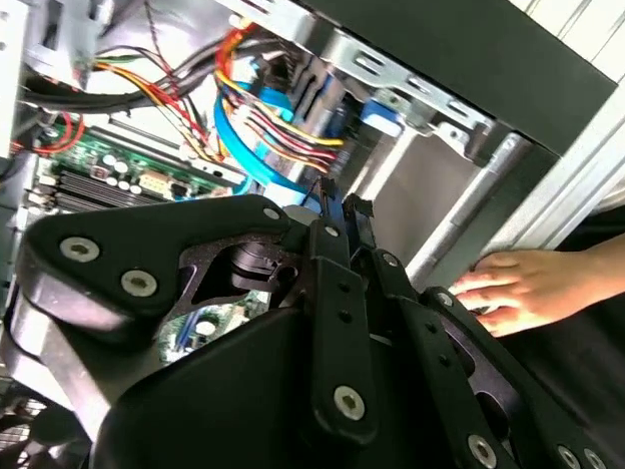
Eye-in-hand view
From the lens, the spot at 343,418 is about 6.1 cm away.
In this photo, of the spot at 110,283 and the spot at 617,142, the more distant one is the spot at 617,142.
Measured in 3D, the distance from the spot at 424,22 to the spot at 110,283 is 13.9 cm.
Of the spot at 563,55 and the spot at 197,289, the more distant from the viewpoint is the spot at 563,55.
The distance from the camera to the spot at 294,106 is 24.1 cm.
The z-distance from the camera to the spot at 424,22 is 14.5 cm.
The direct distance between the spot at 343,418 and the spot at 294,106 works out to 20.9 cm.
